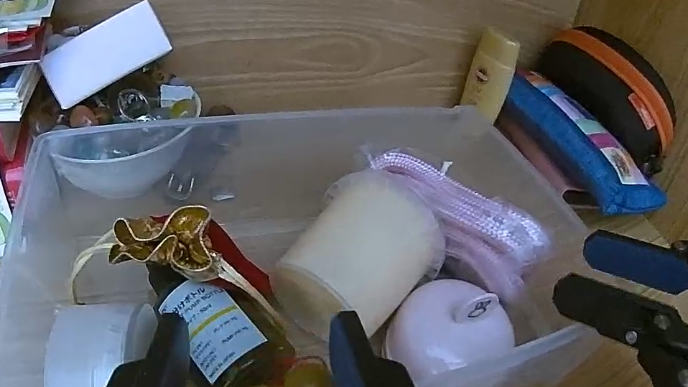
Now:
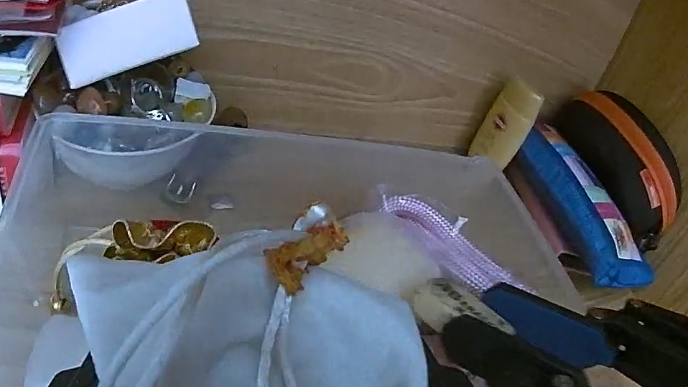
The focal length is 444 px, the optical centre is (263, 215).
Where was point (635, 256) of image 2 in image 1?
[641, 180]
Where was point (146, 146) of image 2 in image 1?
[139, 148]
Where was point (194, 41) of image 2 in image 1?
[167, 46]
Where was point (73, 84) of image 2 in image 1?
[64, 105]
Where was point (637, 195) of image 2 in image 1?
[630, 120]
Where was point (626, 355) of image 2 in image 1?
moved
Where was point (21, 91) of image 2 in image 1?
[16, 116]
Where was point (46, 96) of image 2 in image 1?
[41, 121]
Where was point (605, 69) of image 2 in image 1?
[578, 5]
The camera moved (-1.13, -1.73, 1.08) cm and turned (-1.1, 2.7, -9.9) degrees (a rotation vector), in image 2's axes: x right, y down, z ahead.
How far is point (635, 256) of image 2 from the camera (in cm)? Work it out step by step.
In image 1: (641, 180)
Lens distortion: too large to triangulate
Estimated depth: about 28.1 cm
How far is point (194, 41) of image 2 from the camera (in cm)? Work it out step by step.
In image 1: (167, 46)
Lens distortion: too large to triangulate
Estimated depth: about 21.1 cm
